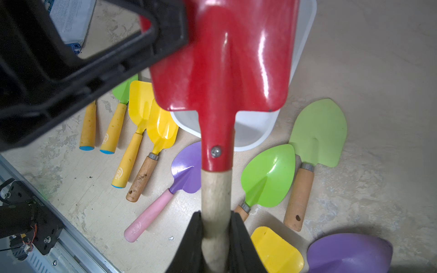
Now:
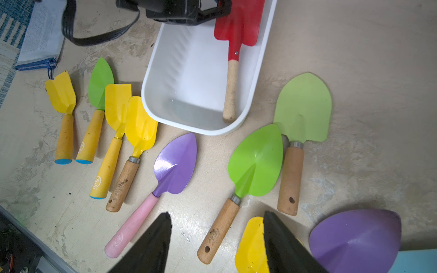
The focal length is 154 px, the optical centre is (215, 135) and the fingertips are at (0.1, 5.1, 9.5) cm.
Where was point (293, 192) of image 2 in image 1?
[300, 211]
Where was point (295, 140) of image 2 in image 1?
[307, 162]
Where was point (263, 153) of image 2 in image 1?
[275, 169]
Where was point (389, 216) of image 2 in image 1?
[383, 244]
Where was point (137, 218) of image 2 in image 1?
[154, 210]
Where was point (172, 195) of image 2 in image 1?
[186, 193]
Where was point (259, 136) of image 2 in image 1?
[274, 153]
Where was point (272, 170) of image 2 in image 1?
[282, 185]
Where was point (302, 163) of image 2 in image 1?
[311, 185]
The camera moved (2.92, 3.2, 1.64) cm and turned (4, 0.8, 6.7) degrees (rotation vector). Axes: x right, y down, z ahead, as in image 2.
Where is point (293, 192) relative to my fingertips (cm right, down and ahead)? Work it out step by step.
In image 1: (300, 211)
Lens distortion: small, but non-square pixels can throw off triangulation
Depth by eye ≈ 19.1 cm
Right of the camera ≈ 9.7 cm
Down from the camera ≈ 6.6 cm
From the fingertips = (right, down, depth) - fingertips = (9.7, 6.6, 19.1) - (0.1, 5.1, 9.5) = (9.6, 1.5, 9.6) cm
Between the fingers? no
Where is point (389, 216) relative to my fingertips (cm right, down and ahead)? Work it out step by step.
In image 1: (383, 244)
Lens distortion: small, but non-square pixels can throw off triangulation
Depth by eye ≈ 17.6 cm
Right of the camera ≈ 20.0 cm
Down from the camera ≈ 8.7 cm
From the fingertips = (right, down, depth) - fingertips = (20.0, 8.7, 17.6) - (0.1, 5.1, 9.5) = (19.9, 3.6, 8.1) cm
Between the fingers? no
